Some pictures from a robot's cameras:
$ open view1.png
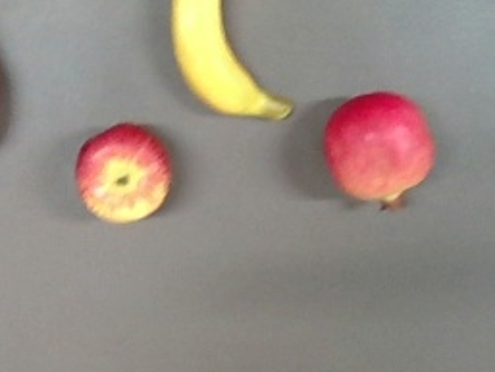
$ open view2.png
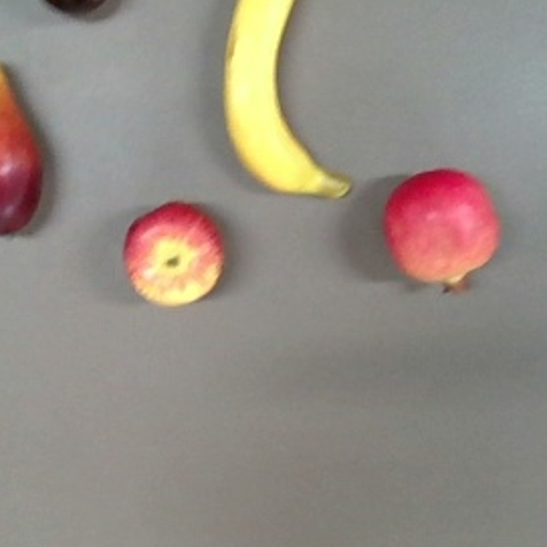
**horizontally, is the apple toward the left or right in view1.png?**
left

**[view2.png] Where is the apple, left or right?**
left

